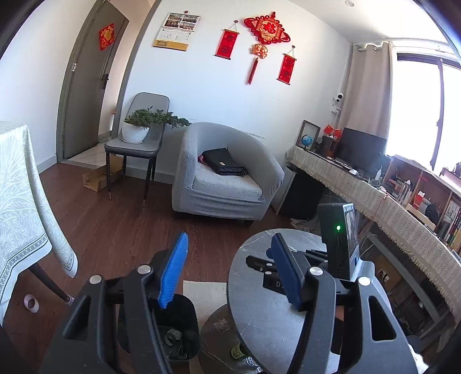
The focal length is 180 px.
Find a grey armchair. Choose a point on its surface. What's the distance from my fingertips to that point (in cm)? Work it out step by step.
Where the fingertips would meet: pixel (228, 236), depth ~ 13.1 cm
Grey armchair: pixel (226, 187), depth ~ 110.5 cm
Ahead = object depth - fingertip depth = 110.5 - 13.1 = 97.4 cm
Right of the fingertips ~ -1.9 cm
Down from the fingertips ~ -5.3 cm
Total distance = sqrt(ahead**2 + right**2 + down**2) = sqrt(97.4**2 + (-1.9)**2 + (-5.3)**2) = 97.6 cm
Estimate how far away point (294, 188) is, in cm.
163.2
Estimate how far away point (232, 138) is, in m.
1.489
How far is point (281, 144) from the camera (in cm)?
170.7
